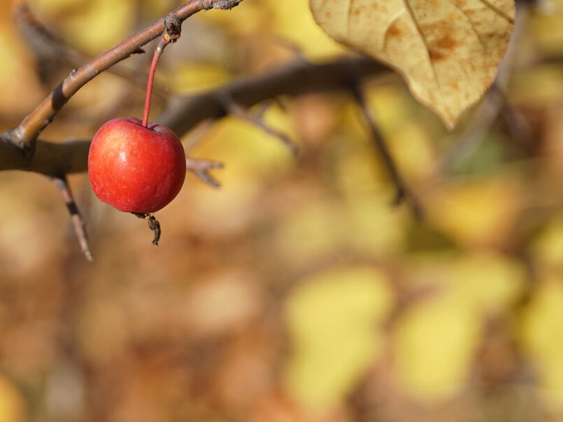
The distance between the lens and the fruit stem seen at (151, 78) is 222 mm.
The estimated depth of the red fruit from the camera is 213 mm.
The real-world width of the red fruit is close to 22 mm.
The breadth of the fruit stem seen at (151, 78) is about 1 mm.
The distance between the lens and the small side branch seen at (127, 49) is 200 mm.
